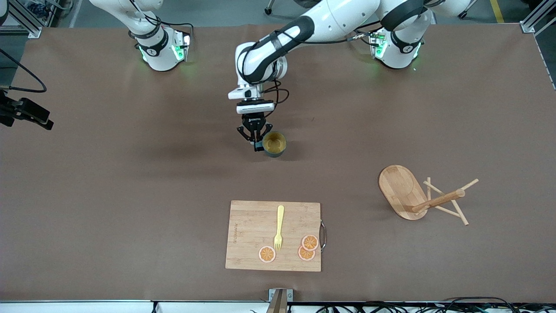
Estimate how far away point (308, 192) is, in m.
1.085
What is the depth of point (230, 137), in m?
1.171
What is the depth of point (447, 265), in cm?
98.4
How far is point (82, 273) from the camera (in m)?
0.996
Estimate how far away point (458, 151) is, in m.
1.130
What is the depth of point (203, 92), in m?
1.246
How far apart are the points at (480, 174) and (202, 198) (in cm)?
107.1
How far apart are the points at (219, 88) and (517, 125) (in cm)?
124.5
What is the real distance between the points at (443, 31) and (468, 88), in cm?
31.7
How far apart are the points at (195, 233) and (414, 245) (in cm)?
78.2
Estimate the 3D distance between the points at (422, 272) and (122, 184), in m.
1.139
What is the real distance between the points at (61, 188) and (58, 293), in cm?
37.7
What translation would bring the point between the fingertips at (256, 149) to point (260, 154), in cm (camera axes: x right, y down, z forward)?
0.8, 1.8, 10.3
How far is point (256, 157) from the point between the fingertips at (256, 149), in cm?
10.5
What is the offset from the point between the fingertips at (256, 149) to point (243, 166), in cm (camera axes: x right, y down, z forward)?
-6.1, 6.5, 8.6
